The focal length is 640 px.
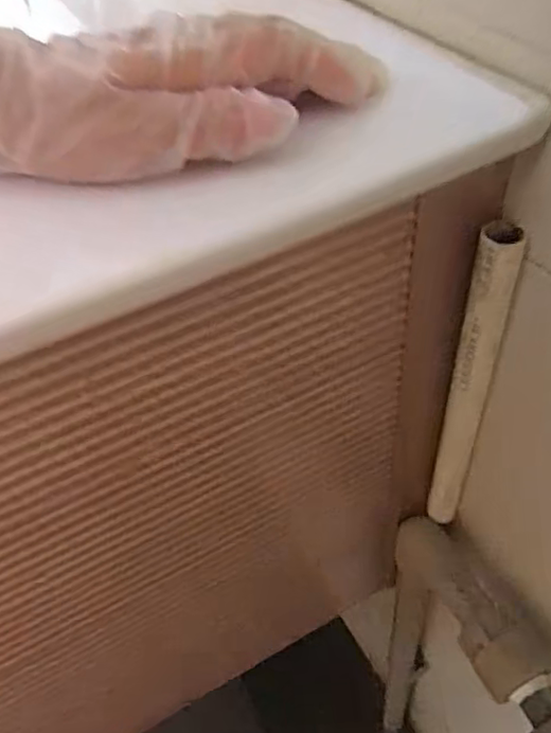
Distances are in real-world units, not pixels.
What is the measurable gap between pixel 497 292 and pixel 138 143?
0.175m

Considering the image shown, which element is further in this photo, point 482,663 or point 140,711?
point 140,711

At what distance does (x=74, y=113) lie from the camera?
8.35 inches

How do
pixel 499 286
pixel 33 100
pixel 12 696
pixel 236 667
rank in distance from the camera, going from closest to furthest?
1. pixel 33 100
2. pixel 499 286
3. pixel 12 696
4. pixel 236 667

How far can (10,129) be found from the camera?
218 mm

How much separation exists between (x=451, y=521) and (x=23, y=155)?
1.159ft

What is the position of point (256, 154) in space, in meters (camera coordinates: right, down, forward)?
(-0.007, -0.075, 0.227)

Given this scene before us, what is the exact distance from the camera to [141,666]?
47.2 centimetres

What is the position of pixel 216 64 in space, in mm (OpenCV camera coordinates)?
(-20, -104, 220)

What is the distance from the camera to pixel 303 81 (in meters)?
0.240

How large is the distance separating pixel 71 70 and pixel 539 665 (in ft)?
1.276

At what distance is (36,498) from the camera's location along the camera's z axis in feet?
1.393

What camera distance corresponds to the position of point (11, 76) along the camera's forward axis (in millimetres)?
214

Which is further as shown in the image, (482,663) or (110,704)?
(110,704)

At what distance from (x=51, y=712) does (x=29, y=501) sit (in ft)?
0.538

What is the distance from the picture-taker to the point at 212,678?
19.15 inches

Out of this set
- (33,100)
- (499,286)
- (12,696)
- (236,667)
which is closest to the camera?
(33,100)

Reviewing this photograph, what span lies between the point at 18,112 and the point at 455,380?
9.54 inches

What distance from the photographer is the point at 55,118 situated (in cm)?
21.4

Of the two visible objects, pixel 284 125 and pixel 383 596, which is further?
pixel 383 596

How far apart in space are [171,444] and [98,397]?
61mm

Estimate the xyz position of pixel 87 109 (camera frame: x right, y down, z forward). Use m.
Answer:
(-0.061, -0.084, 0.210)

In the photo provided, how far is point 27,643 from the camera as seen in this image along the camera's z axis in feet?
1.457
